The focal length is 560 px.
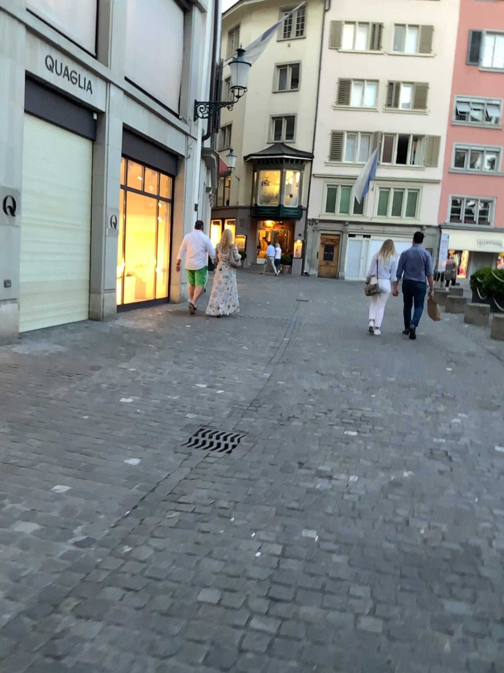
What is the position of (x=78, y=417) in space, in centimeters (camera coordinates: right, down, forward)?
(-127, 66, 414)

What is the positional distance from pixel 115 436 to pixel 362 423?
192cm

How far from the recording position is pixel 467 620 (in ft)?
6.73

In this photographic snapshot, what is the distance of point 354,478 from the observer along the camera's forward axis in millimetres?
3342

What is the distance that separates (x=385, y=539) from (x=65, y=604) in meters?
1.43

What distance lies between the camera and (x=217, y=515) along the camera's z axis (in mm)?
2795

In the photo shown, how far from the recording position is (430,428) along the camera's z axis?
175 inches

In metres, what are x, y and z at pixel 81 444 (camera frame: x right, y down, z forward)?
(-1.10, 0.75, 3.64)

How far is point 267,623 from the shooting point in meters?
1.98

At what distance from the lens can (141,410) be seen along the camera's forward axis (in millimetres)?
4477

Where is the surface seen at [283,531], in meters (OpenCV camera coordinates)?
(0.15, 0.96, 2.66)

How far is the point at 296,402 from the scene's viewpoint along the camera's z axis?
196 inches

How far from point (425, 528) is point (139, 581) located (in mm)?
1401

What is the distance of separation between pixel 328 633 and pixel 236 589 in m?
0.40

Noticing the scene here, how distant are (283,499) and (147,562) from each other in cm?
91

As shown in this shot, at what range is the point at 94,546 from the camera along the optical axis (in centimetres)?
244

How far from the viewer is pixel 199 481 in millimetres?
3211
